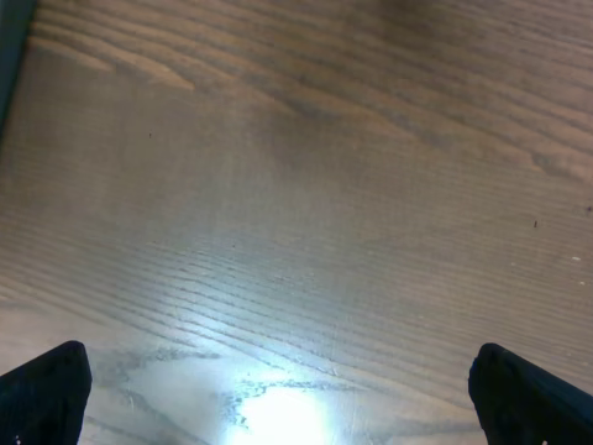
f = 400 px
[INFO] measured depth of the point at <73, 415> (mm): 88
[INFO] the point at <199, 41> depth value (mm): 279
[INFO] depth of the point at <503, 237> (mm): 294
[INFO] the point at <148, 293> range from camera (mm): 292
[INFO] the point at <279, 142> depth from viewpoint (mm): 286
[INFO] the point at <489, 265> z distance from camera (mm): 295
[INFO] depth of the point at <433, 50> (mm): 283
